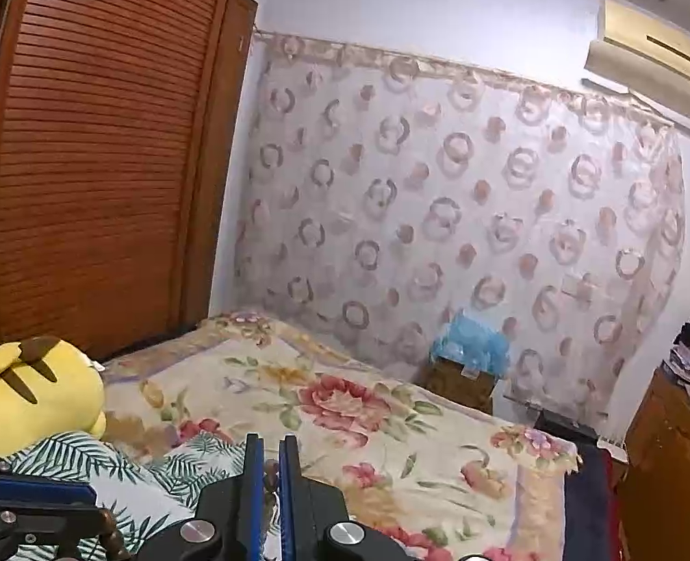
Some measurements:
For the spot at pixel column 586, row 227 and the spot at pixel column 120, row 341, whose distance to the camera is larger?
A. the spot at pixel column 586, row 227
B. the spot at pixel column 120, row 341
A
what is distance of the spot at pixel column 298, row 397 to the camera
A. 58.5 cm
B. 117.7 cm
B
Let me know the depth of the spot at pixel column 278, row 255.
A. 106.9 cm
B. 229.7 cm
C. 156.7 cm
B
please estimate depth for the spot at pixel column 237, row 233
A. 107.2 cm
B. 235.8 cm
B
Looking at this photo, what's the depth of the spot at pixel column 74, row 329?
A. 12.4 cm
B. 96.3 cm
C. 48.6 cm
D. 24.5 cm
B
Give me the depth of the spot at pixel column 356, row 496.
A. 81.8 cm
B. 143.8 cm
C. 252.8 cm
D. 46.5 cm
A
